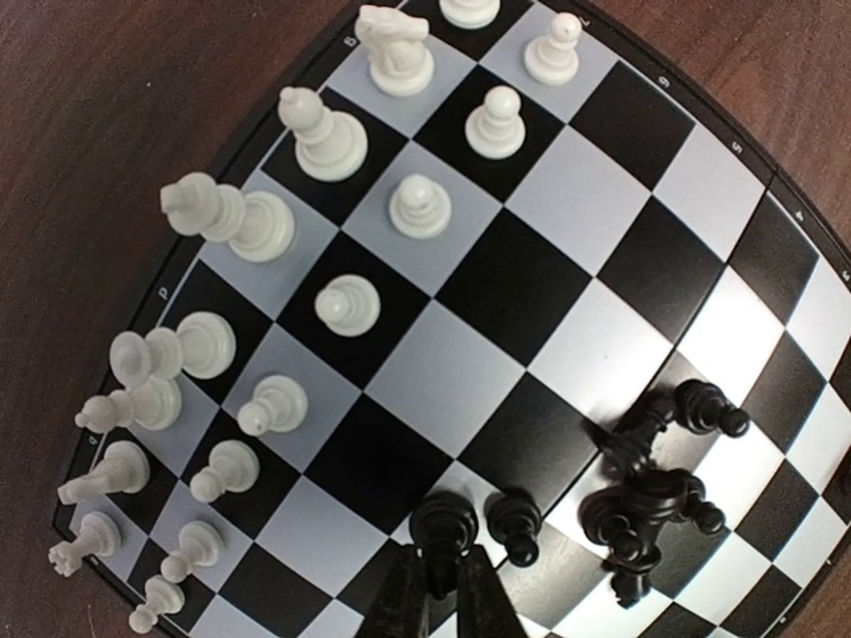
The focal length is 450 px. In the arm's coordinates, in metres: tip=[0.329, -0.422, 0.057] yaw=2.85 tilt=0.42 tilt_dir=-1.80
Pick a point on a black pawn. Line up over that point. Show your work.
Black pawn: at (442, 516)
Going straight down, the gripper lands at: (443, 555)
Offset right in the image ≈ 0.000 m
Offset up in the image ≈ 0.003 m
Image right, in the arm's axes = (cos(yaw), sin(yaw)) = (cos(2.85), sin(2.85)) = (-0.958, 0.287)
Image up, in the arm's axes = (-sin(yaw), cos(yaw)) = (-0.287, -0.958)
Move = offset right × image right + offset up × image up = 0.000 × (-0.958, 0.287) + 0.003 × (-0.287, -0.958) = (-0.001, -0.003) m
Goal = tip + move = (0.329, -0.422) + (-0.001, -0.003) = (0.328, -0.425) m
Length of the move = √((-0.001)² + (-0.003)²) = 0.003 m
Lined up to begin with (within 0.02 m)? 0.003 < 0.02, so yes
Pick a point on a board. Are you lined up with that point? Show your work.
Board: at (512, 285)
Going straight down, the gripper lands at: (443, 555)
Offset right in the image ≈ 0.018 m
Offset up in the image ≈ 0.066 m
Image right, in the arm's axes = (cos(yaw), sin(yaw)) = (cos(2.85), sin(2.85)) = (-0.958, 0.287)
Image up, in the arm's axes = (-sin(yaw), cos(yaw)) = (-0.287, -0.958)
Move = offset right × image right + offset up × image up = 0.018 × (-0.958, 0.287) + 0.066 × (-0.287, -0.958) = (-0.036, -0.058) m
Goal = tip + move = (0.329, -0.422) + (-0.036, -0.058) = (0.293, -0.480) m
Length of the move = √((-0.036)² + (-0.058)²) = 0.068 m
Lined up (within 0.02 m)? 0.068 ≥ 0.02, so no
